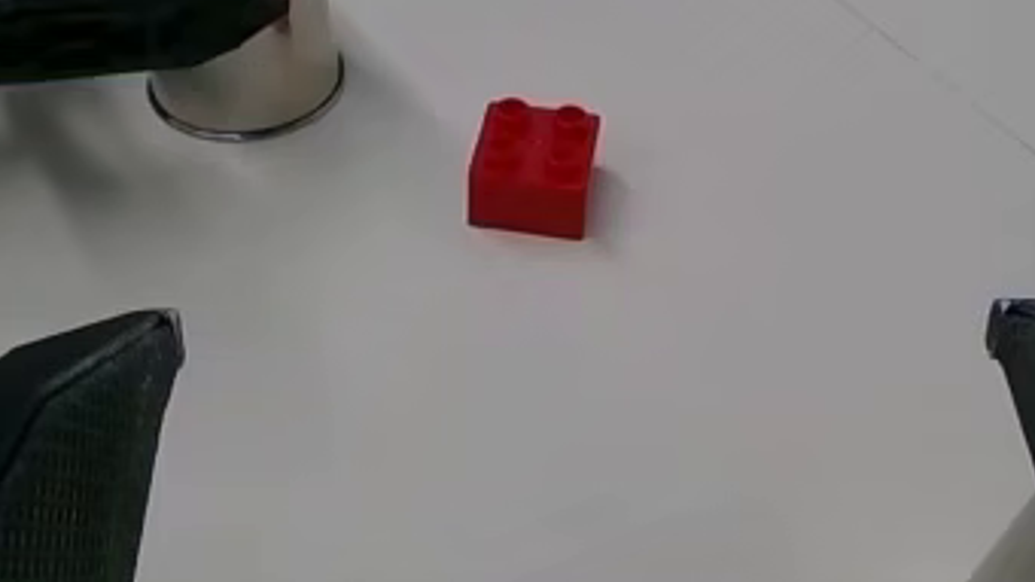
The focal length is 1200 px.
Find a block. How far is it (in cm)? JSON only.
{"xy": [534, 153], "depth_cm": 32.0}
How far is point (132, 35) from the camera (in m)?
0.303
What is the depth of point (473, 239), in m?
0.324
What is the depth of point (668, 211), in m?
0.332
